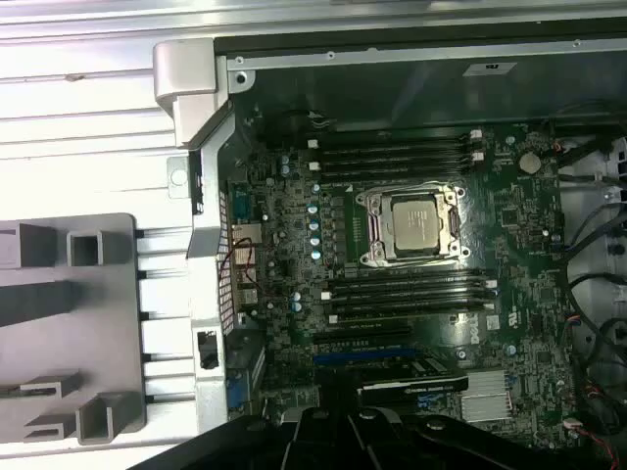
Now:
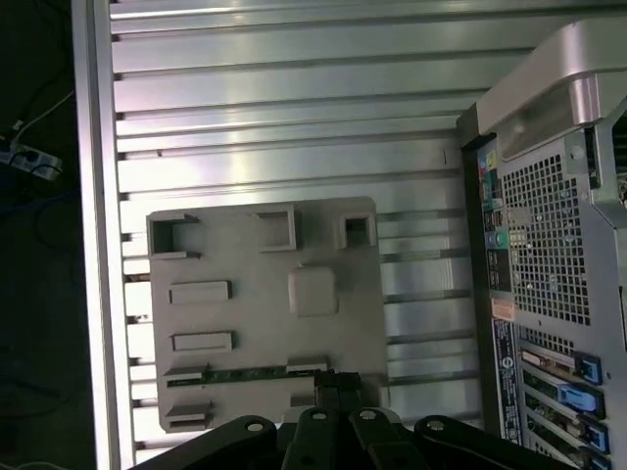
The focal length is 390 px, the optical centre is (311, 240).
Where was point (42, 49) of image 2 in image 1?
out of view
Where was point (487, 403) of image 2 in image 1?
hidden
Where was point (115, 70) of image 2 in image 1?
out of view
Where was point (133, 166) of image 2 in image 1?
out of view
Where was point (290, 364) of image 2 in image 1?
[28, 382]
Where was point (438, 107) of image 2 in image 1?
hidden
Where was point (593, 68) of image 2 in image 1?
[175, 90]
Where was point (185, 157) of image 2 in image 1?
out of view
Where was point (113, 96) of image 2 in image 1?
out of view
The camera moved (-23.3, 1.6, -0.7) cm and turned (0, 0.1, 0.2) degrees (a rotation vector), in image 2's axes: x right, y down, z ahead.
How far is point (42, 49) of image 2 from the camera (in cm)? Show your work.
In image 1: out of view, so can't triangulate
Depth by eye ≈ 120.9 cm
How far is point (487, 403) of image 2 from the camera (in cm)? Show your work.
In image 1: hidden, so can't triangulate
Depth by eye ≈ 35.9 cm
